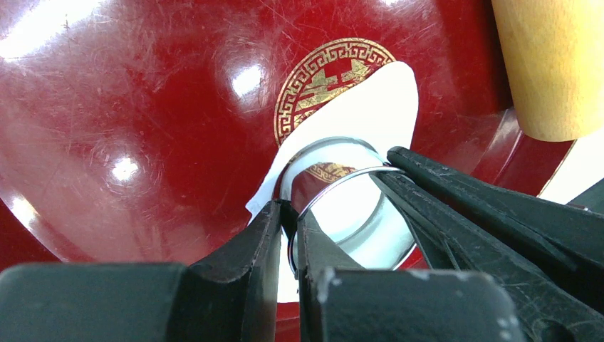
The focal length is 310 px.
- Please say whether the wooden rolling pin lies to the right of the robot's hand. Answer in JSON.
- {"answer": true}
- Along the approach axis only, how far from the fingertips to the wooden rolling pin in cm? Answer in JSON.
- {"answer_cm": 4.6}
